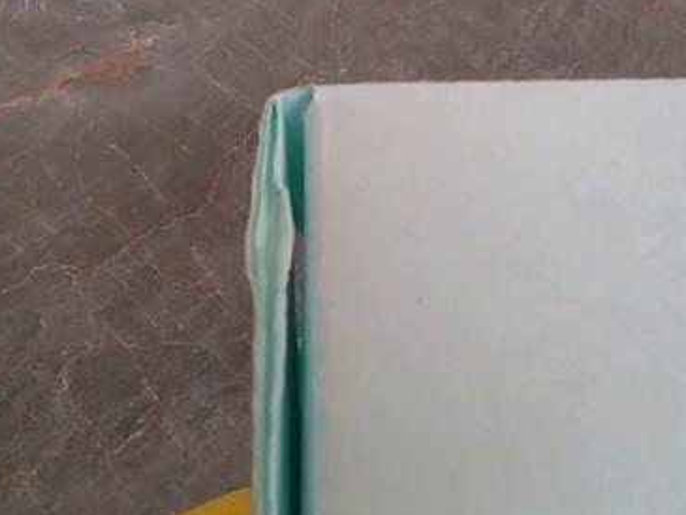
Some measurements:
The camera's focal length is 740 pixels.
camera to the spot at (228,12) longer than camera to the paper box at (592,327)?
Yes
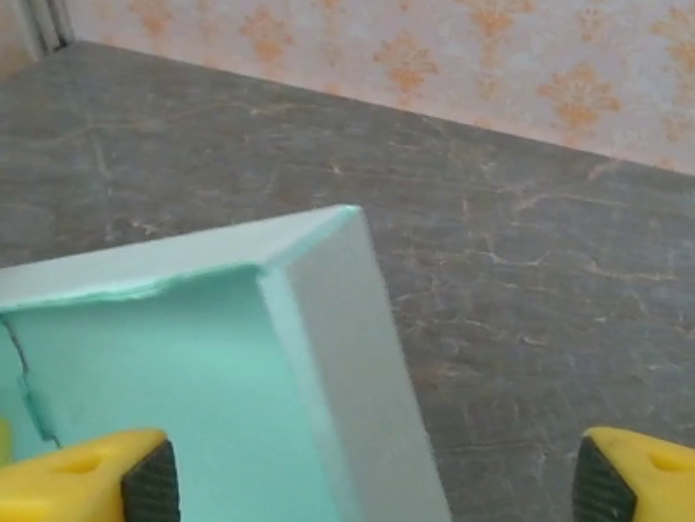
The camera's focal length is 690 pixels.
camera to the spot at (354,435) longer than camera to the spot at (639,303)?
No
